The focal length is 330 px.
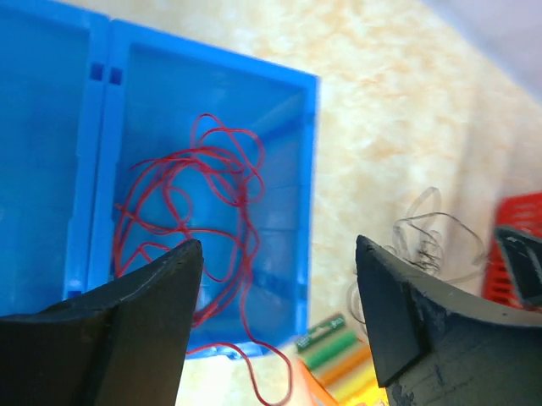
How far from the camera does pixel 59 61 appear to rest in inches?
8.76

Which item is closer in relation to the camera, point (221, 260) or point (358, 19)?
point (221, 260)

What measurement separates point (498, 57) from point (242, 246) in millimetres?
561

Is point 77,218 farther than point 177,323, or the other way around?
point 77,218

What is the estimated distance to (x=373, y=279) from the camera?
0.120 m

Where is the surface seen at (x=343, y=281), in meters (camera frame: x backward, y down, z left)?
(-0.403, 0.095, -0.083)

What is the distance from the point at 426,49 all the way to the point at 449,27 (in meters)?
0.074

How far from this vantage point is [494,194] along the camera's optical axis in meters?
0.545

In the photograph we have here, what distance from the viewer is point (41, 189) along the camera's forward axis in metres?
0.271

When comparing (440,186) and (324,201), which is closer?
(324,201)

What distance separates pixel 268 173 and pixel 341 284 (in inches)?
7.04

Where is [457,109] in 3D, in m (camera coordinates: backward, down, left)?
(-0.516, -0.148, -0.287)

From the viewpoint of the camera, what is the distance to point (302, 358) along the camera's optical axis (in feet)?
1.180

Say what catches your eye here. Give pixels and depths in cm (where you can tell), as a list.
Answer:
- dark red cable (243, 195)
- blue tray (51, 168): 27.5 cm

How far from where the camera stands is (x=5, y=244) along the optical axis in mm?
260

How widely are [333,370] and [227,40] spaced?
1.208 feet

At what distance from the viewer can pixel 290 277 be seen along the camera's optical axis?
258mm

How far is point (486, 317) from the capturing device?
0.200 ft
